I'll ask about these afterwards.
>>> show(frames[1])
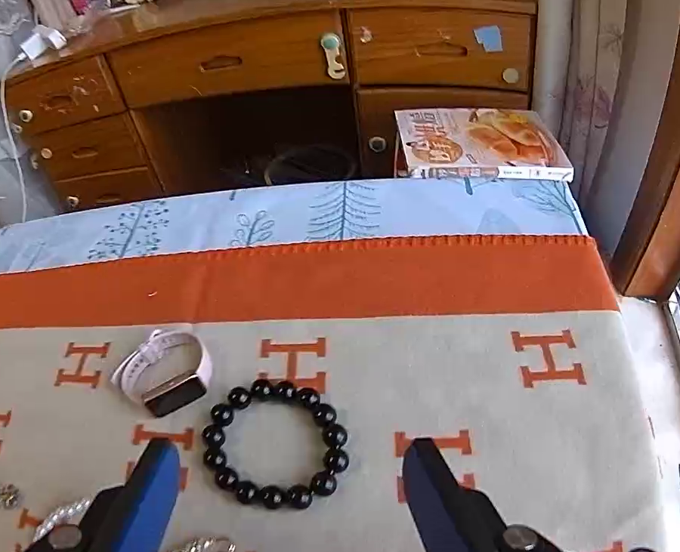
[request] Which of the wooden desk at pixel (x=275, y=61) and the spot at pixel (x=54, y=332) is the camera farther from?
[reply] The wooden desk at pixel (x=275, y=61)
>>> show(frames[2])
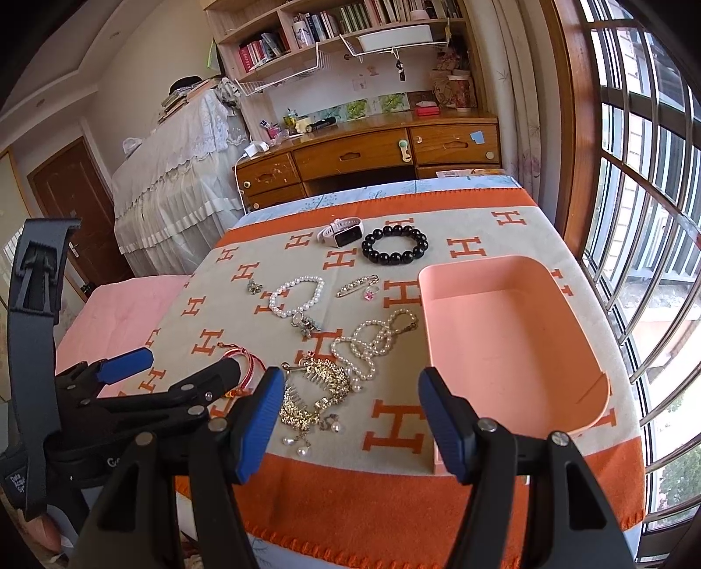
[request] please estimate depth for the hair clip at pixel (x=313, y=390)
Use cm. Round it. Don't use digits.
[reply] Twenty-four centimetres
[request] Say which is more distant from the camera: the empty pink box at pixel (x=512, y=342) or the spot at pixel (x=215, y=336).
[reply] The spot at pixel (x=215, y=336)
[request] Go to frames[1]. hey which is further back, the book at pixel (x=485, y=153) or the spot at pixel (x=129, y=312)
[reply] The book at pixel (x=485, y=153)
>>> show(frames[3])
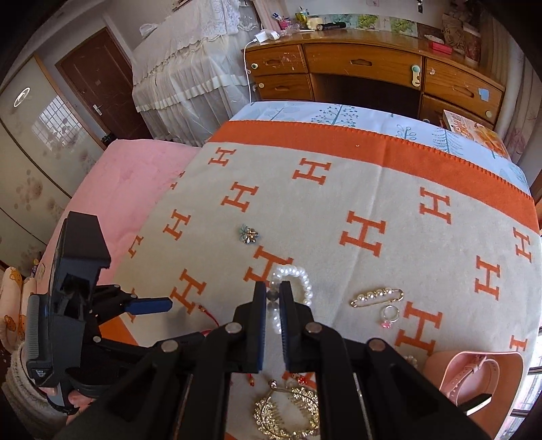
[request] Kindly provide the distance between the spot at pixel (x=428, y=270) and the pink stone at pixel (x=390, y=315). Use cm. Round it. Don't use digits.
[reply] Six centimetres
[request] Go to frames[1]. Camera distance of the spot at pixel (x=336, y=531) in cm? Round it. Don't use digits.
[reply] Twenty-three centimetres
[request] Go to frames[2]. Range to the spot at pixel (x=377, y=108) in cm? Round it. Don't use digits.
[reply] One hundred twenty centimetres
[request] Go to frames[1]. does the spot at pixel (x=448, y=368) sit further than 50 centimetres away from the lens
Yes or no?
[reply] No
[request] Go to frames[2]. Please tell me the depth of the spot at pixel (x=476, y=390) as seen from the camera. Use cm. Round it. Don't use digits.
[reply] Nineteen centimetres
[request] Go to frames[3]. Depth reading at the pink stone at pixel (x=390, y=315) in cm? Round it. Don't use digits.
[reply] Sixteen centimetres
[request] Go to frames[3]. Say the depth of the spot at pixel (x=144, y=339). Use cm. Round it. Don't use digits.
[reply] Twenty-two centimetres
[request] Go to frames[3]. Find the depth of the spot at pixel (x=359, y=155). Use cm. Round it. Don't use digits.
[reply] Twenty-six centimetres
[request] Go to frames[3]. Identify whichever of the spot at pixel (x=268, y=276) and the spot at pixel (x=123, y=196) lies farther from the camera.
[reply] The spot at pixel (x=123, y=196)
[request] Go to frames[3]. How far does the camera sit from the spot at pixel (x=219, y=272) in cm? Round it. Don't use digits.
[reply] Twenty-four centimetres
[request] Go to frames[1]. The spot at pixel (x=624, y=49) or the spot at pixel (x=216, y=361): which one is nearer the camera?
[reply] The spot at pixel (x=216, y=361)
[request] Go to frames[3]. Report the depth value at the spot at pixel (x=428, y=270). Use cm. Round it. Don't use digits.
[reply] Seventeen centimetres
